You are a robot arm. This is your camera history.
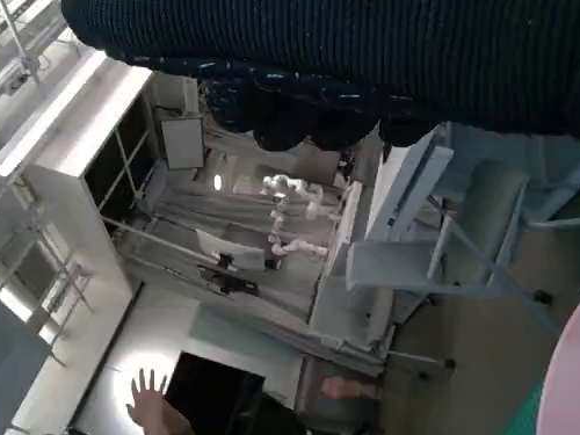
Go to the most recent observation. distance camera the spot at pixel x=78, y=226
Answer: 3.78 metres.
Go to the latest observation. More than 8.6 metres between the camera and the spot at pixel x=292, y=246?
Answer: No.
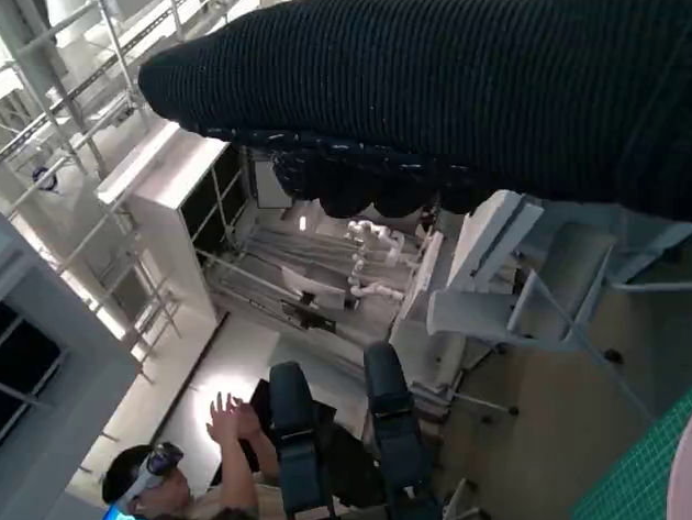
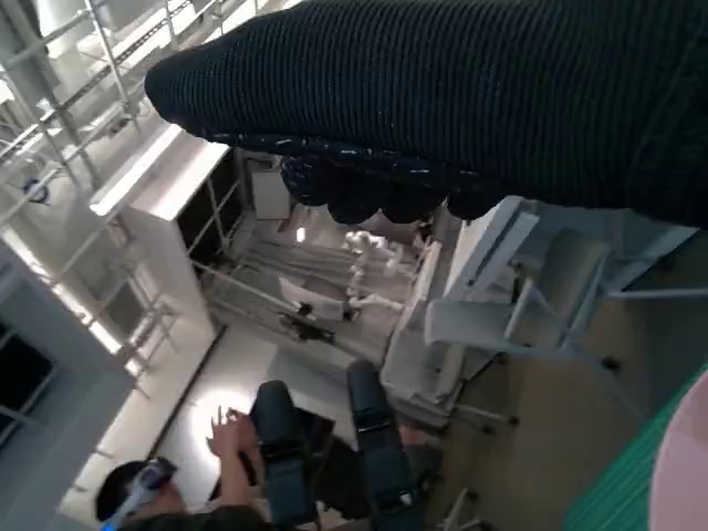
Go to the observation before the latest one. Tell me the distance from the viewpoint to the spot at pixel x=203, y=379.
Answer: 4.52 metres.
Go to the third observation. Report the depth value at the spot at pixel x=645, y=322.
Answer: 1.81 metres.
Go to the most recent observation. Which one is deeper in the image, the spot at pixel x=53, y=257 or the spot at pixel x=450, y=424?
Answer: The spot at pixel x=450, y=424.
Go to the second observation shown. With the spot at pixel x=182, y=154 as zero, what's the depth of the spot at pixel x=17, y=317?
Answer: -0.72 metres.
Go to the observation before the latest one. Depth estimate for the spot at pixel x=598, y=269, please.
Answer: 1.34 metres.
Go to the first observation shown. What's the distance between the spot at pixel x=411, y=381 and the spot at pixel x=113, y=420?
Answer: 2.64 metres.
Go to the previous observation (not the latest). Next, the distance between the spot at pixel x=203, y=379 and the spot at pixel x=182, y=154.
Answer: 2.33 metres.
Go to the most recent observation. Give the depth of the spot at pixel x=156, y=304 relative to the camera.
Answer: 4.27 metres.
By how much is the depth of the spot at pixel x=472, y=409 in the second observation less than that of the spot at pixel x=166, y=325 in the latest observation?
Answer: 0.94 metres.
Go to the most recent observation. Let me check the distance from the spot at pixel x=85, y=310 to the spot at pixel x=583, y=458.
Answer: 3.32 metres.
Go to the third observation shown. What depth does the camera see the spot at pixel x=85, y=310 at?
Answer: 3.28 metres.
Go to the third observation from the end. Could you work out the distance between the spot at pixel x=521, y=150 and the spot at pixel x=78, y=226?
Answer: 3.29 metres.
